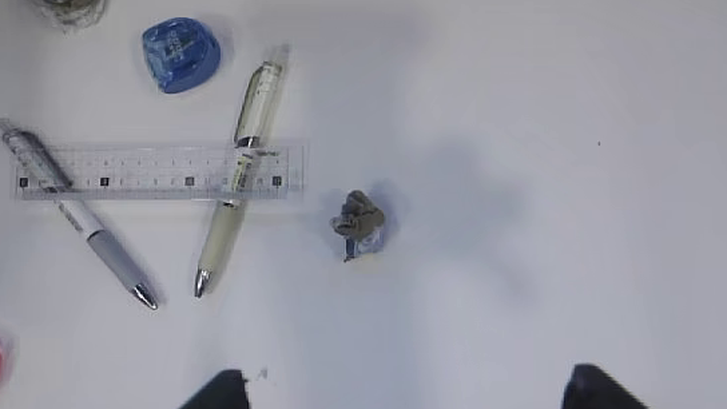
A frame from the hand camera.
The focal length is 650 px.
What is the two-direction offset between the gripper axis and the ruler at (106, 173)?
left 16.6 centimetres; down 4.5 centimetres
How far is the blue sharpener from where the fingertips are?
about 31.1 centimetres
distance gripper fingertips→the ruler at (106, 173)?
about 32.0 centimetres
